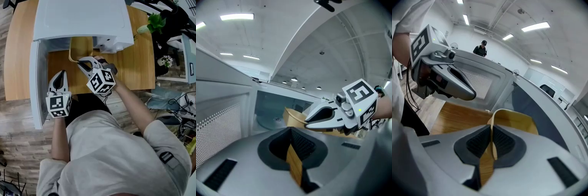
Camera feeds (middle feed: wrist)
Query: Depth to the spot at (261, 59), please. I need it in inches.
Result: 153.3
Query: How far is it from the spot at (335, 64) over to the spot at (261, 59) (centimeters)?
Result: 548.8
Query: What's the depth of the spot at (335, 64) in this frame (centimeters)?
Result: 269.1
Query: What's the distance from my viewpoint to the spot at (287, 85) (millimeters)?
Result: 7449
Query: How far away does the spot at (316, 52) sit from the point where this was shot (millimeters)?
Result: 2418
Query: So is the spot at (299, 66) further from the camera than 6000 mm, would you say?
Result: No.
